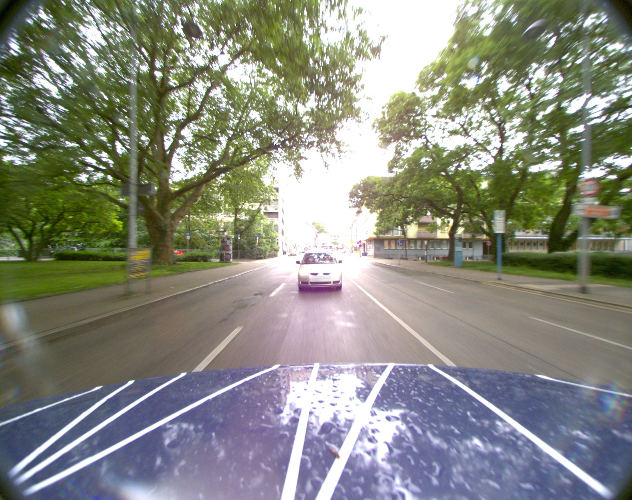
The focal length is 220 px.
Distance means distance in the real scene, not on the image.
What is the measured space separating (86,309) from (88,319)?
111 cm

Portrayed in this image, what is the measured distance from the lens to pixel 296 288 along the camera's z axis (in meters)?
9.43

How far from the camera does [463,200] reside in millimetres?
21602

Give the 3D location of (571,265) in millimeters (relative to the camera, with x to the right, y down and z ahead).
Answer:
(14314, 740, 12479)

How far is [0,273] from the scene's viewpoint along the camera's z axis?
37.1 feet

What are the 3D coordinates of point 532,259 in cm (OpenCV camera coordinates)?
(1418, 49, 1461)

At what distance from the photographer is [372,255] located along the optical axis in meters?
44.9

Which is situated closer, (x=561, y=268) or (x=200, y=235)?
(x=561, y=268)

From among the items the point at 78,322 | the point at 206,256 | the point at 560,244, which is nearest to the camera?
the point at 78,322

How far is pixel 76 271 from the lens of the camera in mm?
12919

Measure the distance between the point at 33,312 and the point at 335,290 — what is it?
8474 mm

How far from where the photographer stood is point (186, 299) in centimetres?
797

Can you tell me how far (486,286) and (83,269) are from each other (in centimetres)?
2255

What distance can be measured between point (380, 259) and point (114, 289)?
31.4 meters

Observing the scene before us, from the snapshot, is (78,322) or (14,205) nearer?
(78,322)

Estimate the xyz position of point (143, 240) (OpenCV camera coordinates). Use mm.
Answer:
(-28600, -1955, 36509)

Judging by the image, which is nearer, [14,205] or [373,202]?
[14,205]

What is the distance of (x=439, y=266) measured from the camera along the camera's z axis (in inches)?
792

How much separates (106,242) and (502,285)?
136 feet

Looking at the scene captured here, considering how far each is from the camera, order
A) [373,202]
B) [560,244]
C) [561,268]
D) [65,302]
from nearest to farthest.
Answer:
[65,302], [561,268], [560,244], [373,202]

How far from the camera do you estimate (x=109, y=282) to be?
9.33 m

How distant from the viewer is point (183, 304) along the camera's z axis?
7188 mm

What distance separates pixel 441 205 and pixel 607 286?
1779cm
